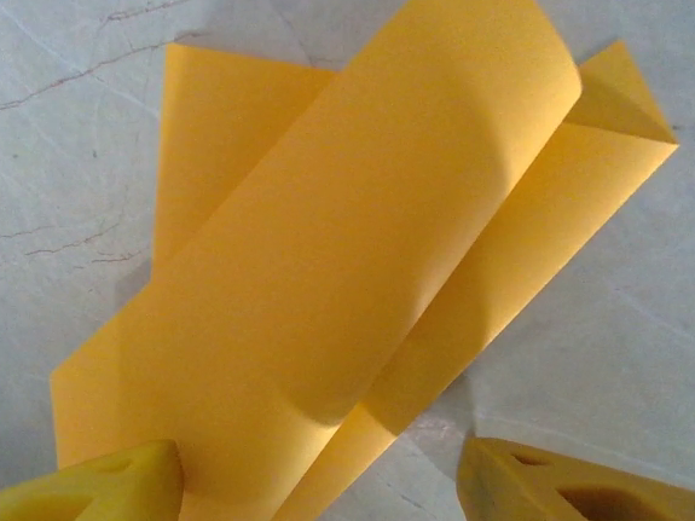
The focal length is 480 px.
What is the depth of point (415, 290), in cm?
7.1
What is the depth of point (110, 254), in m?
0.102
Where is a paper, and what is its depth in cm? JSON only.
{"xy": [254, 341], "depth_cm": 8.0}
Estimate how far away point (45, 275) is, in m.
0.110
